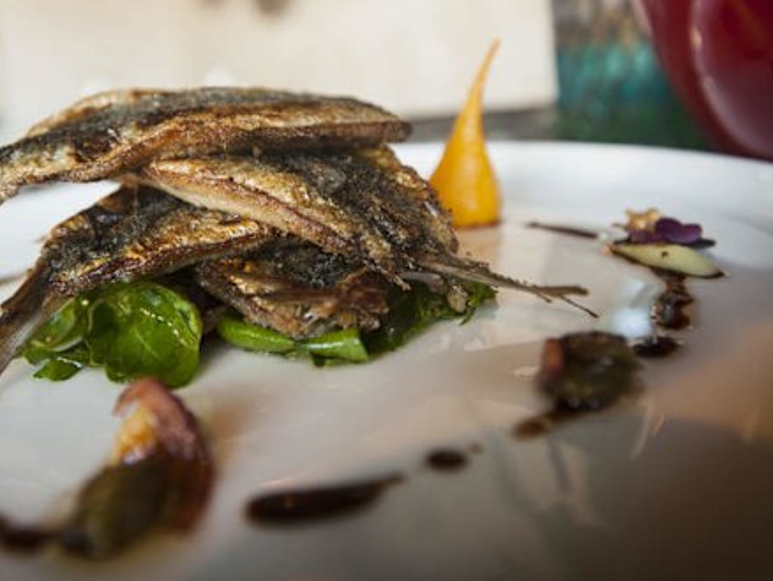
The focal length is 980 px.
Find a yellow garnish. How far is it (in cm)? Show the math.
Pixel: (470, 163)
Edge pixels: (465, 226), (493, 41)
Apparent size = √((493 − 465)² + (226 − 41)²) = 187 px
Actual size ≈ 5.4 cm
Distance = focal length × actual size ÷ apparent size = 980 × 5.4 ÷ 187 = 28.3 cm
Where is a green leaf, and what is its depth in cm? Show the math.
Pixel: (420, 313)
Edge pixels: (364, 336), (489, 286)
Apparent size = √((489 − 364)² + (336 − 286)²) = 135 px
Actual size ≈ 2.9 cm
Distance = focal length × actual size ÷ apparent size = 980 × 2.9 ÷ 135 = 21.1 cm
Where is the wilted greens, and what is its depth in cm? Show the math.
Pixel: (175, 331)
Edge pixels: (23, 348), (493, 295)
Apparent size = √((493 − 23)² + (348 − 295)²) = 473 px
Actual size ≈ 10.0 cm
Distance = focal length × actual size ÷ apparent size = 980 × 10.0 ÷ 473 = 20.7 cm
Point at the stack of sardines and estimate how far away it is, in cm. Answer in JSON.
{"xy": [212, 211], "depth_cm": 21.6}
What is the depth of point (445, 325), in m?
0.212
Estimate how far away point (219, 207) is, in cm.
21.4
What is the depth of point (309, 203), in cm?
20.6
